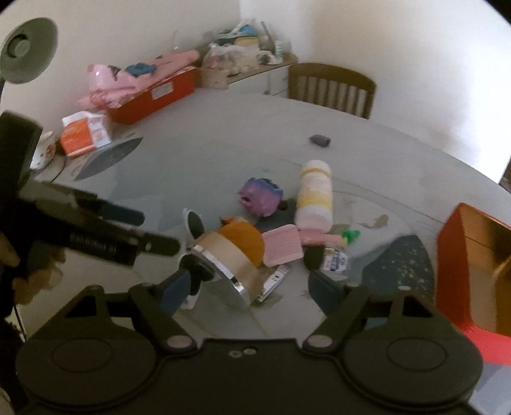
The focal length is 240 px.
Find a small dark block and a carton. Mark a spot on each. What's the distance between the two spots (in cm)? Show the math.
Small dark block: at (319, 139), depth: about 42.6 cm
Carton: at (85, 132), depth: about 45.4 cm
Gap in the image plane: about 54.2 cm
Depth gap = 45.4 - 42.6 = 2.8 cm
Total distance = sqrt(gap in the image plane^2 + depth gap^2) = sqrt(54.2^2 + 2.8^2) = 54.3 cm
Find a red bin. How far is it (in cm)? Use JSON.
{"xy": [153, 95], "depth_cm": 60.2}
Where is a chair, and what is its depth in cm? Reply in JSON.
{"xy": [332, 87], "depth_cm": 101.8}
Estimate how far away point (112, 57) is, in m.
0.565
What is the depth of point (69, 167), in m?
0.456
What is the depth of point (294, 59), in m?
1.028
